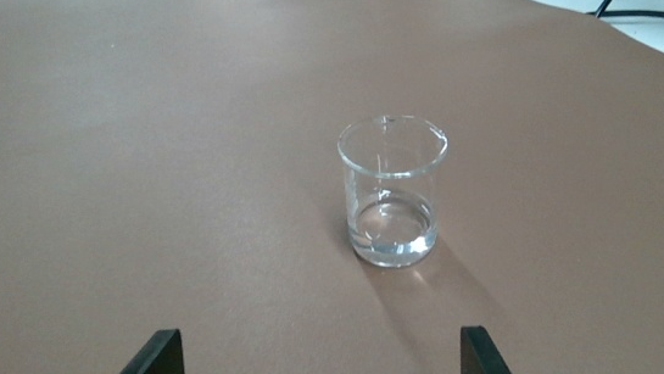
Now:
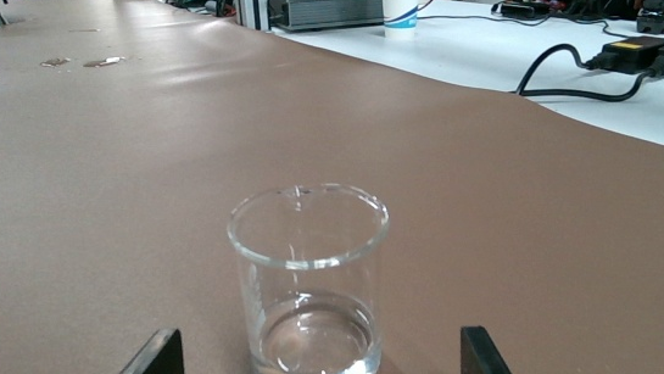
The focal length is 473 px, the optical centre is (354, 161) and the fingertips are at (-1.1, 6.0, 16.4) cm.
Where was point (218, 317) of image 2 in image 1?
[325, 201]
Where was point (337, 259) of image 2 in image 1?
[409, 172]
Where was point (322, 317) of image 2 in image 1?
[397, 207]
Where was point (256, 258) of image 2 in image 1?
[355, 167]
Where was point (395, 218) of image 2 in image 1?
[460, 137]
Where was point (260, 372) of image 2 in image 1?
[353, 238]
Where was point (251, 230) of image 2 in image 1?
[352, 147]
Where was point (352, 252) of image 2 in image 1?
[421, 169]
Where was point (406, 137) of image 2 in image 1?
[479, 59]
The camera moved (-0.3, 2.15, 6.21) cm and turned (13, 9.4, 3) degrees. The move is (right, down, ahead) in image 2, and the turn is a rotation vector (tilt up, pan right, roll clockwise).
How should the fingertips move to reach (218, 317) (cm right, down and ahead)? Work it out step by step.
Same point in image 1: (325, 201)
Lens distortion: small
Without the rotation = (325, 201) rotated by (-13, -9.4, -3) degrees = (247, 320)
Disparity in x = 247 - 218 = 29 px
Pixels from centre = 247 - 354 = -107 px
Depth = (focal length * move right - pixels from centre * move ahead) / disparity = (473 * (-0.3) - (-107) * 6.21) / 29 = (-141.9 - (-664.47)) / 29 = 522.57 / 29 = 18.0 cm
Right of the camera = (x - centre x) * depth / focal length = (218 - 354) * 18.0 / 473 = -5.2 cm
Down from the camera = (y - centre y) * depth / focal length = (317 - 161) * 18.0 / 473 = 5.9 cm
From the fingertips = (right, down, depth) - fingertips = (-5.2, 5.9, 18.0) - (-1.1, 6.0, 16.4) = (-4.1, -0.1, 1.6) cm
Between the fingers? no
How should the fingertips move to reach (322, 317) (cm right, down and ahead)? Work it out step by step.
Same point in image 1: (397, 207)
Lens distortion: small
Without the rotation = (397, 207) rotated by (-13, -9.4, -3) degrees = (324, 319)
Disparity in x = 324 - 322 = 2 px, too small to triangulate
Estimated depth ~ 17.1 cm
Right of the camera = (x - centre x) * depth / focal length = (322 - 354) * 17.1 / 473 = -1.2 cm
Down from the camera = (y - centre y) * depth / focal length = (317 - 161) * 17.1 / 473 = 5.6 cm
From the fingertips = (right, down, depth) - fingertips = (-1.2, 5.6, 17.1) - (-1.1, 6.0, 16.4) = (-0.1, -0.4, 0.7) cm
Between the fingers? maybe
